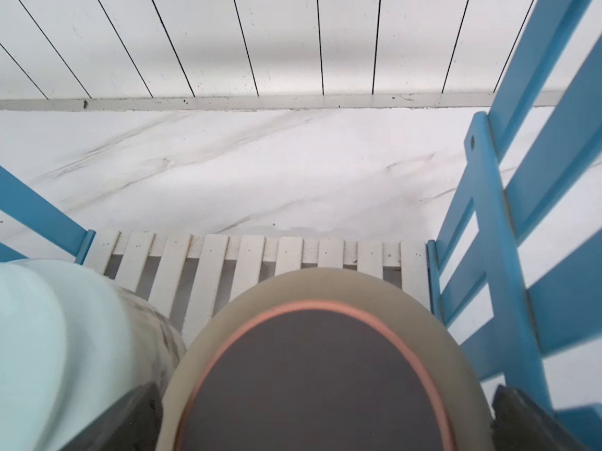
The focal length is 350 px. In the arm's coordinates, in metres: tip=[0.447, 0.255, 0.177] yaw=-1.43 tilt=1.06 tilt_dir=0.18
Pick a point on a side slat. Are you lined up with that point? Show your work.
Side slat: pixel (215, 241)
Where the gripper would land if lowered straight down: (327, 407)
Error right in the picture ~ -0.101 m
Error up in the picture ~ 0.127 m
Picture right, in the arm's axes = (cos(yaw), sin(yaw)) = (cos(-1.43), sin(-1.43)) = (0.140, -0.990)
Picture up, in the arm's axes = (-sin(yaw), cos(yaw)) = (0.990, 0.140)
Move = error right * picture right + error up * picture up = -0.101 * (0.140, -0.990) + 0.127 * (0.990, 0.140) = (0.112, 0.118) m
New position = tip + move = (0.447, 0.255) + (0.112, 0.118) = (0.559, 0.373) m
Length of the move = sqrt(0.112**2 + 0.118**2) = 0.163 m
Lined up (within 0.02 m)? 0.163 >= 0.02, so no
